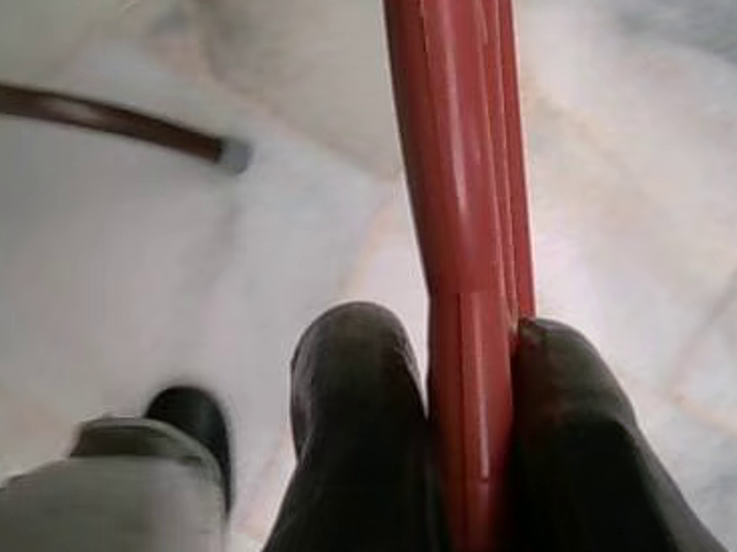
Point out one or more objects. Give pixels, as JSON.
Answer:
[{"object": "hanger", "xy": [450, 79]}]

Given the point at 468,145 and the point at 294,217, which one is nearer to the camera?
the point at 468,145

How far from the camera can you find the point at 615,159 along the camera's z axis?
63.7 cm

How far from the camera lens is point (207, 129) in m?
0.597

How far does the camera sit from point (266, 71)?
0.604 metres

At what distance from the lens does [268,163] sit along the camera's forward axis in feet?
1.971

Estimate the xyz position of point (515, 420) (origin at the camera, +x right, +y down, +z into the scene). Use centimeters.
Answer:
(1.4, 1.4, 7.6)

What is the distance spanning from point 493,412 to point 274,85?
0.558 m

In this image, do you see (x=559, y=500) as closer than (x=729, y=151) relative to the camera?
Yes

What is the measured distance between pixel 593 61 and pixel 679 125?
0.084 metres

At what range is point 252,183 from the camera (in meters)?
0.599

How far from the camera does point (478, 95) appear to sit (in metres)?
0.078

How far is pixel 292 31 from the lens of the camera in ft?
1.995

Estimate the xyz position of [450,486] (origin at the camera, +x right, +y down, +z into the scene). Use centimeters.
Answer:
(0.7, 1.8, 7.0)

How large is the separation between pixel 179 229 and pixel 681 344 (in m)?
0.396

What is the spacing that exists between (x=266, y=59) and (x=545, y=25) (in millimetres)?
212

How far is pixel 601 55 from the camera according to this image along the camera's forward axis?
63.8 cm
